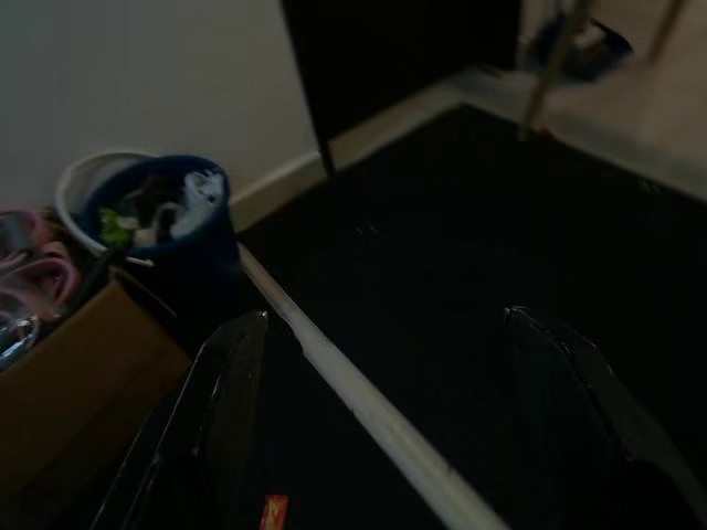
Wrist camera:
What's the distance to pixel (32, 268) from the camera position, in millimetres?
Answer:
787 millimeters
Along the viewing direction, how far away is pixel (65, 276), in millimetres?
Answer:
796 millimeters
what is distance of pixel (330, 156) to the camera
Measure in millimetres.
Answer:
1304 millimeters
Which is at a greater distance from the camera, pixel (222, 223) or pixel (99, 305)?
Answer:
pixel (222, 223)
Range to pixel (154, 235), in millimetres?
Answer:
887 millimeters
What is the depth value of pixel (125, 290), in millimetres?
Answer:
794 millimeters
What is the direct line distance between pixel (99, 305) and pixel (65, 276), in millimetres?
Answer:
117 millimeters
